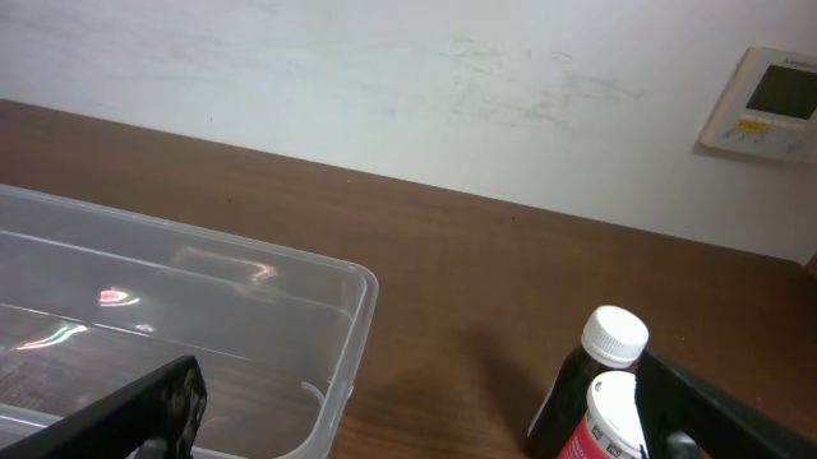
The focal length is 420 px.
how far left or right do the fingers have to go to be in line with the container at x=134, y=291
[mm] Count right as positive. -187
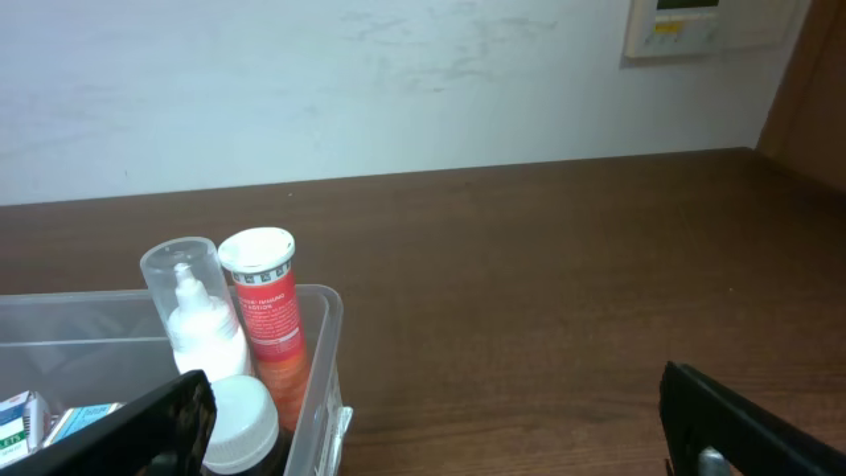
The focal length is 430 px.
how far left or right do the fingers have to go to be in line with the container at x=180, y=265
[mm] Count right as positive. -103
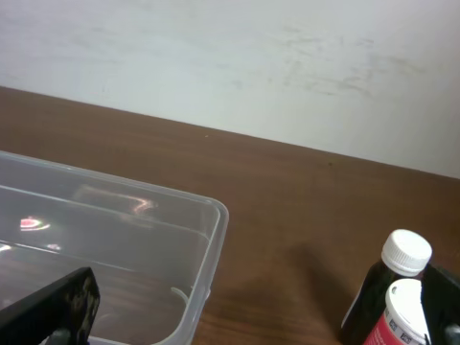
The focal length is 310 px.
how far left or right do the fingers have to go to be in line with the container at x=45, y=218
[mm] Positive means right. -186
